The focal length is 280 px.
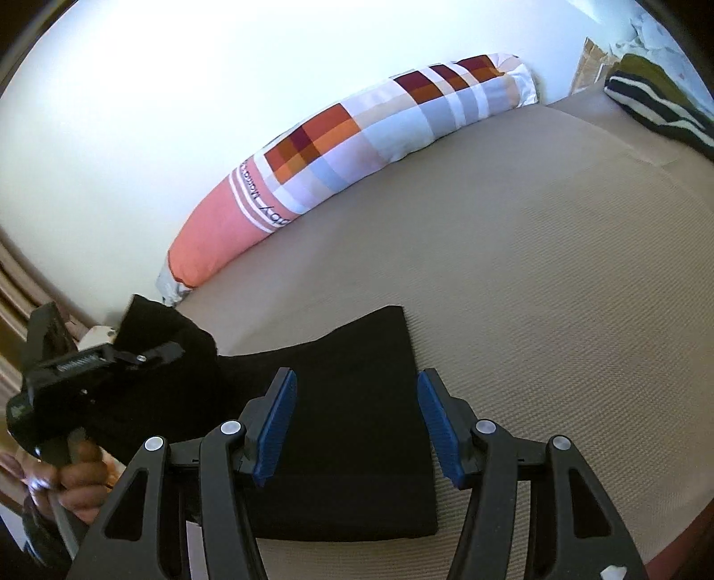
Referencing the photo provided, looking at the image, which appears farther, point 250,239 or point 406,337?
point 250,239

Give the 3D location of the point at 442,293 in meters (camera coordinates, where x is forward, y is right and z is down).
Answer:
(0.252, 0.082, -0.009)

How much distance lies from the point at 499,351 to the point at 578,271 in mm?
107

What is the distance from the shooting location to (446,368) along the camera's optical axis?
0.681ft

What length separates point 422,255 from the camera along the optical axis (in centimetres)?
29.5

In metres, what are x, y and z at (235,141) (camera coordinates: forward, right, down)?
(0.464, -0.250, -0.338)

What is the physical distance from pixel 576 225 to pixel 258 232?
53.4 cm

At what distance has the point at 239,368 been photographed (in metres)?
0.324

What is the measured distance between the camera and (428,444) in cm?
17.4

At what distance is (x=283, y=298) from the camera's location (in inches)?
15.26

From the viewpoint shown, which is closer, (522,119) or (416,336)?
(416,336)

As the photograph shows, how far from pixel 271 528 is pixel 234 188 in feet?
1.804

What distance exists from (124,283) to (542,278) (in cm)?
107.3

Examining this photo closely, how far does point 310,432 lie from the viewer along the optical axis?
0.226 m

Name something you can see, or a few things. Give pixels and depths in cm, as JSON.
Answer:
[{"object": "long patterned bolster", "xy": [357, 147], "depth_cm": 40.9}, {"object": "pants", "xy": [357, 446], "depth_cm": 19.8}]

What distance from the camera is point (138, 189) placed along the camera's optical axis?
49.2 cm

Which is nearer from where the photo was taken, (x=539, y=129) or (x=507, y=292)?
(x=507, y=292)

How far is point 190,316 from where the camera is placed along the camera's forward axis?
55.4 cm
